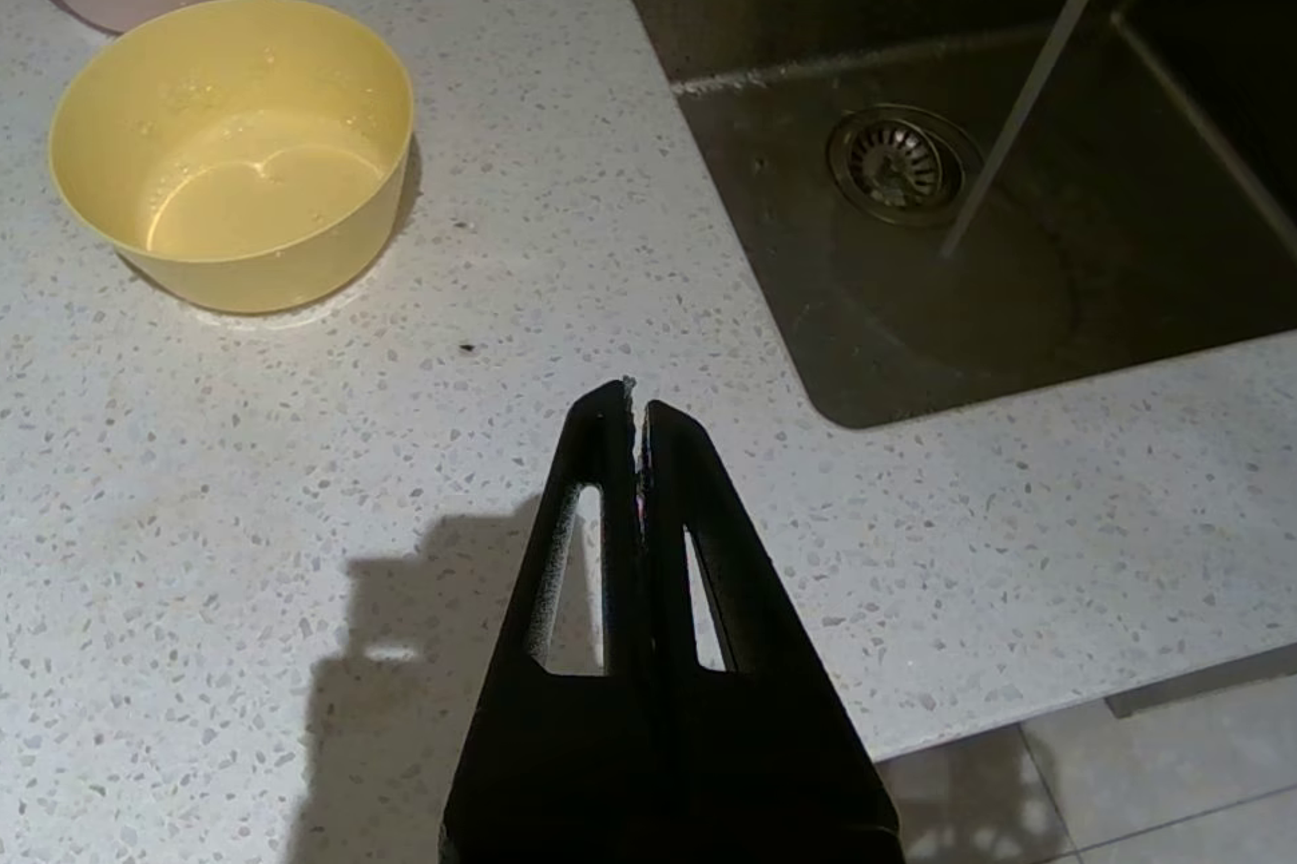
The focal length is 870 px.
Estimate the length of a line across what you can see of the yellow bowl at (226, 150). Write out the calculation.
True size ≈ 12.7 cm
Edges: (53, 120), (406, 181)
Apparent size = sqrt((406 - 53)^2 + (181 - 120)^2) = 358 px
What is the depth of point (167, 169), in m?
0.351
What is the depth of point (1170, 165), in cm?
66.9
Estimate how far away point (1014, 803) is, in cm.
95.1
